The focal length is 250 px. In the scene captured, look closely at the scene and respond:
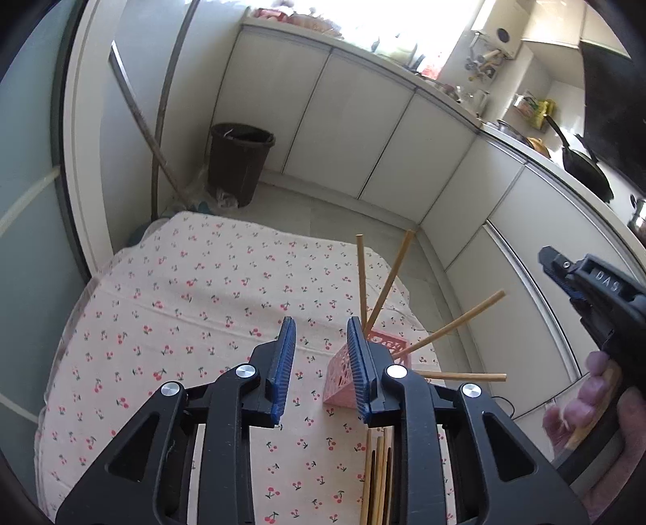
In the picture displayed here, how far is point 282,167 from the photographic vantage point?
43.53 inches

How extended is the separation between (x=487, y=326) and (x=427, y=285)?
381 mm

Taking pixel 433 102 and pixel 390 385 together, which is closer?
pixel 390 385

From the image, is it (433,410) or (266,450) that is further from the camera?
(266,450)

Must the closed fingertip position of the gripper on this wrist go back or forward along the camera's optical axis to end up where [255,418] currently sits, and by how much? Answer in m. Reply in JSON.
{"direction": "back", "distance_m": 0.067}

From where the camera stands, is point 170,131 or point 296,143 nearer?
point 170,131

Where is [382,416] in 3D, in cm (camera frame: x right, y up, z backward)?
(1.8, -4.6, -6.3)

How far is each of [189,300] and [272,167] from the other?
93.0 cm

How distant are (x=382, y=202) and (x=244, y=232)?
3.126ft

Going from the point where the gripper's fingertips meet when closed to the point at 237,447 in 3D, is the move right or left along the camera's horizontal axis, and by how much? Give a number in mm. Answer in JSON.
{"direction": "left", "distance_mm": 21}

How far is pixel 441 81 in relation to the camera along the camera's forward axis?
1171 millimetres

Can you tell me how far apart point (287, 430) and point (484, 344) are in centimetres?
80.9

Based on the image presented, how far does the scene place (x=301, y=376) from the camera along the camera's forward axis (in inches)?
12.41

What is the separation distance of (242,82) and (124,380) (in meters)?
1.090

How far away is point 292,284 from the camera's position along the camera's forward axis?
1.382 feet

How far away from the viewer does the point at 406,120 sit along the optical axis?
945 mm

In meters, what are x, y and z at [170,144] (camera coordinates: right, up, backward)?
(-0.494, 0.386, -0.628)

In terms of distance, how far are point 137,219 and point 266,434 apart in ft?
2.192

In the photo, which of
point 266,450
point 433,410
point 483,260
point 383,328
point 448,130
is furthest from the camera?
point 448,130

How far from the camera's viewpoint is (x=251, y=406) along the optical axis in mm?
64

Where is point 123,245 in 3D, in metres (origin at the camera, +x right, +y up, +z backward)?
(-0.549, 0.050, -0.523)

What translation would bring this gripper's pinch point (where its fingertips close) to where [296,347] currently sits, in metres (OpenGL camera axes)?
(-0.038, -0.086, -0.215)

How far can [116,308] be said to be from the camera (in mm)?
260

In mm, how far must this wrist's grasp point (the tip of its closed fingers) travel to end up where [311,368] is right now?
230

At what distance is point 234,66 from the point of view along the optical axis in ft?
2.459

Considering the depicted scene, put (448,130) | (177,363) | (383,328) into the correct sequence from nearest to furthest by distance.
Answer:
(177,363) < (383,328) < (448,130)

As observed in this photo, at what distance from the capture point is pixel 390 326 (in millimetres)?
438
